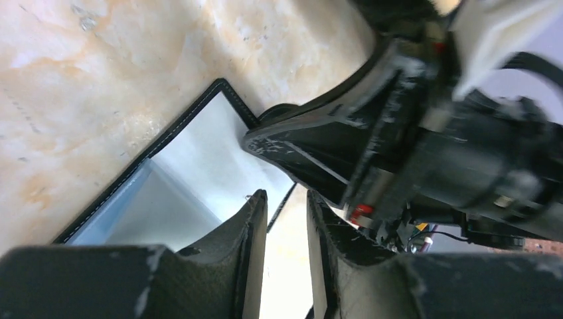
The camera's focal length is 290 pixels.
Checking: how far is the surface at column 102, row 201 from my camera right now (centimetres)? Around 14.8 centimetres
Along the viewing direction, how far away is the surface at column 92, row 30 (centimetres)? Around 14.7 centimetres
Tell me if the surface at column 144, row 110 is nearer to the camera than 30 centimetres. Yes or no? Yes
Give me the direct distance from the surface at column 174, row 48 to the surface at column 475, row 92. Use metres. Around 0.169 metres
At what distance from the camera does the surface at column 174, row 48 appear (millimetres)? Around 177 millimetres
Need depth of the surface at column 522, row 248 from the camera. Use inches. Around 11.0 inches
